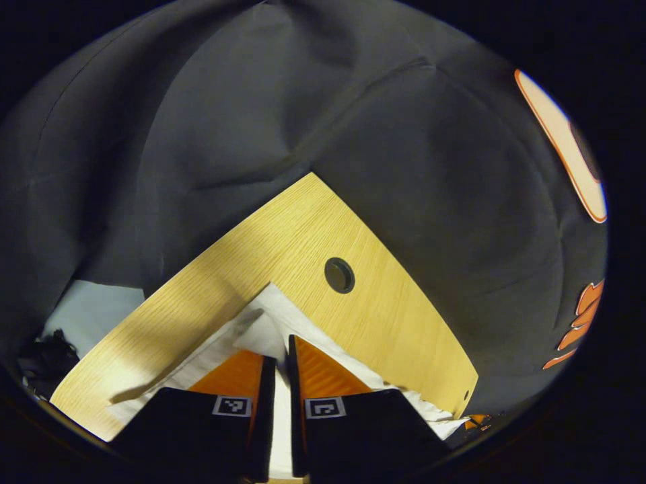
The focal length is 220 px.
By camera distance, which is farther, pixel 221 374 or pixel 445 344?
pixel 445 344

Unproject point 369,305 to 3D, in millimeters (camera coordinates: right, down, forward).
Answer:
(70, 104, 298)

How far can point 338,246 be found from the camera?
12.08 inches

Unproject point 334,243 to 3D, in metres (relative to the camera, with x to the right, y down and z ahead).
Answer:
(0.017, 0.002, 0.305)

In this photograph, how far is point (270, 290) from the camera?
210 millimetres

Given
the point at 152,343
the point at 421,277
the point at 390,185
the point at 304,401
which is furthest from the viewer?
the point at 421,277

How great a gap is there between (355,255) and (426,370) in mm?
329

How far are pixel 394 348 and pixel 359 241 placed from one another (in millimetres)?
208

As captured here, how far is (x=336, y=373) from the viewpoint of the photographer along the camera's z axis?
0.09 meters

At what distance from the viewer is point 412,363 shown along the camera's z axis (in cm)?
31.4

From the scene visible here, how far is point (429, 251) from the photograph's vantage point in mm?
337

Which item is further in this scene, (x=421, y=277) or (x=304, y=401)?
(x=421, y=277)

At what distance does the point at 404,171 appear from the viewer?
10.04 inches

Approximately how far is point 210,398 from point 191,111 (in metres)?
0.29

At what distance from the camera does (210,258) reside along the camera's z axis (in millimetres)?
187

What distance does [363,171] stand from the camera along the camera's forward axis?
277 millimetres

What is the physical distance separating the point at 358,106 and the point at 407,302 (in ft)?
1.20

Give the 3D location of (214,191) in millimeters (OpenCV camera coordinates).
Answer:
(-156, -86, 277)

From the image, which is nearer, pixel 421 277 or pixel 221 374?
pixel 221 374

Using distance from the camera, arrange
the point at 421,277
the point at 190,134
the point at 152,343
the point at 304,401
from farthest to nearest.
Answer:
1. the point at 421,277
2. the point at 190,134
3. the point at 152,343
4. the point at 304,401

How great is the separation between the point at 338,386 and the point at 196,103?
304mm

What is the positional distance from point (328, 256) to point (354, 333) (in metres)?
0.12

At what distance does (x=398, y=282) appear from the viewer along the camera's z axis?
372 mm
